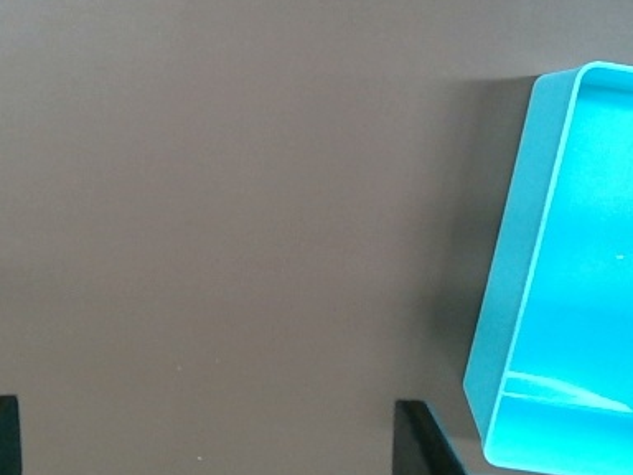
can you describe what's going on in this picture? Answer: a bright blue, open container sits at the right side of a plain grey-brown surface, partly cut off by the edge of the photo. two dark gripper fingers poke in along the bottom, and the rest of the surface is mostly bare.
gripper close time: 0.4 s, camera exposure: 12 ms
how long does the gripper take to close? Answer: 0.4 s
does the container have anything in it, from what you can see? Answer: no, the part in view looks empty.
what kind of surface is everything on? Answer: it's a plain, smooth grey-brown surface with a few tiny specks on it.
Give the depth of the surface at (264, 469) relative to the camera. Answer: approximately 644 mm
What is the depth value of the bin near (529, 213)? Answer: approximately 514 mm
